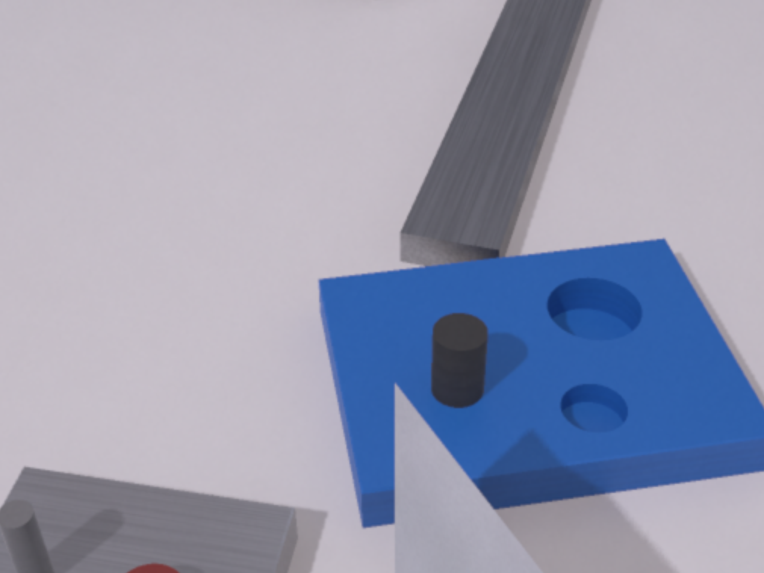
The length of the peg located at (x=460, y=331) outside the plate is 1.8 cm.
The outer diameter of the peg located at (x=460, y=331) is 1.2 cm.
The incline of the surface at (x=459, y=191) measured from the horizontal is 0 degrees.
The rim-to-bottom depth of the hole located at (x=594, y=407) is 0.6 cm.
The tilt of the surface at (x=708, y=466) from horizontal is 90 degrees.
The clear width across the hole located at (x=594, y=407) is 1.5 cm.
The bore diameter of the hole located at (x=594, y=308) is 2.3 cm.
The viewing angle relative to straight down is 49 degrees.
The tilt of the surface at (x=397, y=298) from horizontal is 0 degrees.
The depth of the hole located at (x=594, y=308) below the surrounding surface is 1.1 cm.
